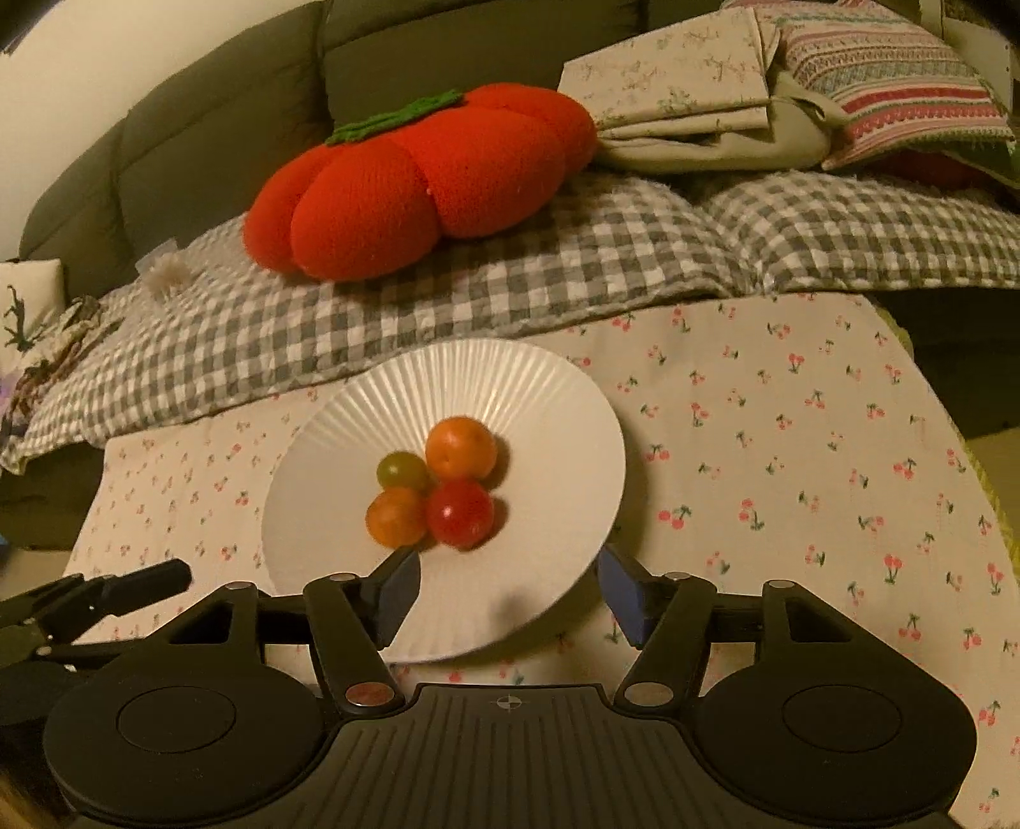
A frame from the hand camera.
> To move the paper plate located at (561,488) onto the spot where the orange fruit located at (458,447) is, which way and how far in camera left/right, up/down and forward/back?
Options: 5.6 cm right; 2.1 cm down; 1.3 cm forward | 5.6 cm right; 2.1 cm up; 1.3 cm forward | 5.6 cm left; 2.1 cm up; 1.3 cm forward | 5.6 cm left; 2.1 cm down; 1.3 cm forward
5.6 cm left; 2.1 cm up; 1.3 cm forward
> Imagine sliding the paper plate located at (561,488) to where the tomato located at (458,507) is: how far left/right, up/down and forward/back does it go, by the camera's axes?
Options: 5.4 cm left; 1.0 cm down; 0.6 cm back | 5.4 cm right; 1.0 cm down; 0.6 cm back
5.4 cm left; 1.0 cm down; 0.6 cm back
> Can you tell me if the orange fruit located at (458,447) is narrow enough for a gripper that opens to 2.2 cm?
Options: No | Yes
No
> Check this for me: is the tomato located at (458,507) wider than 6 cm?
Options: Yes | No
No
